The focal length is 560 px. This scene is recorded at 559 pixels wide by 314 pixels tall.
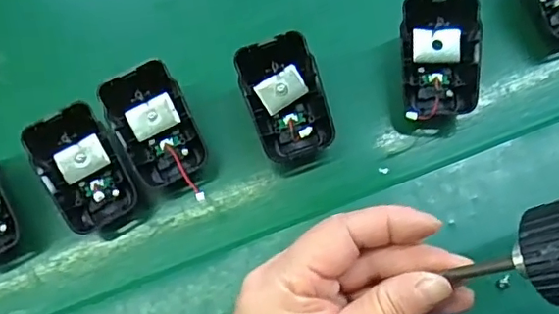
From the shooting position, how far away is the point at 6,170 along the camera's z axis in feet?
1.152

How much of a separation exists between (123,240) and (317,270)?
16.5 cm

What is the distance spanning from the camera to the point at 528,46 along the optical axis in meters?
0.353

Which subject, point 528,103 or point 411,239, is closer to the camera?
point 411,239

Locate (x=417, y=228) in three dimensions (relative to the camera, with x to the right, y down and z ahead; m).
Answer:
(0.054, 0.028, 0.217)

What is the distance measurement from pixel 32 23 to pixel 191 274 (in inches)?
26.24

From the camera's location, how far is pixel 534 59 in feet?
1.152

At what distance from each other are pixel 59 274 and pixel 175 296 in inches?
2.90

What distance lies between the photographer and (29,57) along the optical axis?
856 millimetres

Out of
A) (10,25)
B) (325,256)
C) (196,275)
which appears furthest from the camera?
(10,25)

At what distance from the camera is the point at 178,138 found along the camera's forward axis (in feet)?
1.103

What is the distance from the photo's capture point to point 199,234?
0.332 metres

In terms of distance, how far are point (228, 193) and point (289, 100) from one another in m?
0.067

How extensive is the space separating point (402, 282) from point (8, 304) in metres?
0.239

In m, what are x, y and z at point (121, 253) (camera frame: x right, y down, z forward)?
(-0.094, 0.058, 0.332)

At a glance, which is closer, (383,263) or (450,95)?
(383,263)

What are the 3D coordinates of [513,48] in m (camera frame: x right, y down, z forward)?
(0.149, -0.069, 0.354)

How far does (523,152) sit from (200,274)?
0.198 m

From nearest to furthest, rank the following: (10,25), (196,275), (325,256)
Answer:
(325,256) → (196,275) → (10,25)

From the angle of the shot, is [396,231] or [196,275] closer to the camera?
[396,231]

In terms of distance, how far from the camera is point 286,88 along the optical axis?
1.087 ft

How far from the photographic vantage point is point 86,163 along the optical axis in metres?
0.328

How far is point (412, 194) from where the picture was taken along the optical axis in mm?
328
